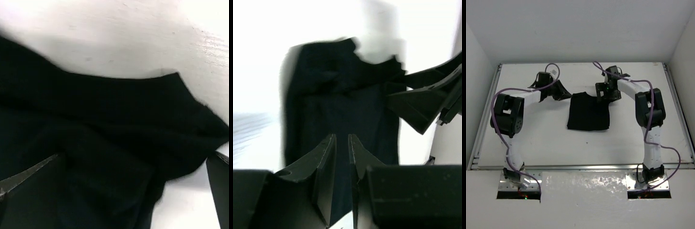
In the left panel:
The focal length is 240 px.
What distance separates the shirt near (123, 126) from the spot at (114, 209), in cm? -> 5.9 cm
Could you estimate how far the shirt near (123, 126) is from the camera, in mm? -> 151 mm
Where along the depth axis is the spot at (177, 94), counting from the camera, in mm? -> 141 mm
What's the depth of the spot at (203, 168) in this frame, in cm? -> 15.5 cm
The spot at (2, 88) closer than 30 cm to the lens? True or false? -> true
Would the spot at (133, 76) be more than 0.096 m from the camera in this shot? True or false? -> true
